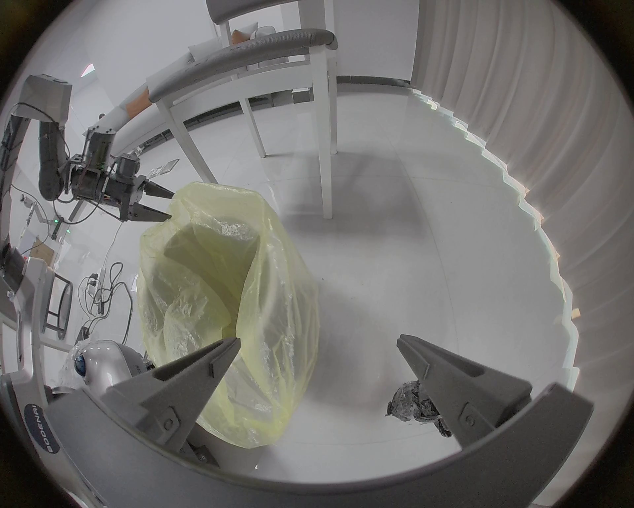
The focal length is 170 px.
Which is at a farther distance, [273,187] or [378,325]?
[273,187]

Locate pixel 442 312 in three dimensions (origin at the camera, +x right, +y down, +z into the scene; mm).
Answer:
(313, 143, 356)

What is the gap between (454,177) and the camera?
0.567 meters

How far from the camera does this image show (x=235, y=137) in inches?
35.23

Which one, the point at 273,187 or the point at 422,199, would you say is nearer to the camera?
the point at 422,199

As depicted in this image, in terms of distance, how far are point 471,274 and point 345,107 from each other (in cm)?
126.3

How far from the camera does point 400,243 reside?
0.453m

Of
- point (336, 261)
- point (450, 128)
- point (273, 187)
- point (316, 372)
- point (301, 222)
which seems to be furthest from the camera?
point (450, 128)

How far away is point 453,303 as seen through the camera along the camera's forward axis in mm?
361

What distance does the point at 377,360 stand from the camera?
0.331 metres

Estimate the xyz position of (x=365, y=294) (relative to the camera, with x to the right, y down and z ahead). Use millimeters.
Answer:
(118, 96, 402)

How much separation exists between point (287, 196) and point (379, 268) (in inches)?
15.16

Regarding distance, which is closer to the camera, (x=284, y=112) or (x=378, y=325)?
(x=378, y=325)

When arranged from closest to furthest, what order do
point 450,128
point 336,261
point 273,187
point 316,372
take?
point 316,372 < point 336,261 < point 273,187 < point 450,128

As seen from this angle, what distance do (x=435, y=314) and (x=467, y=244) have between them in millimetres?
262

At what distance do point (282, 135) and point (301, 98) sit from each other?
2.050 feet

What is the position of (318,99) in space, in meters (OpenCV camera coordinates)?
(0.003, -0.263, 0.228)

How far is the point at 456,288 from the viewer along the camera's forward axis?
377mm

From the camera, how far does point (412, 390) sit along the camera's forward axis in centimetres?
21.9

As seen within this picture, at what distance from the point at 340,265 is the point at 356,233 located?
0.110m

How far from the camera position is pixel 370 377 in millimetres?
317

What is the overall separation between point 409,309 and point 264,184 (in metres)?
0.642

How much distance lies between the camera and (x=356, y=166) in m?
0.622
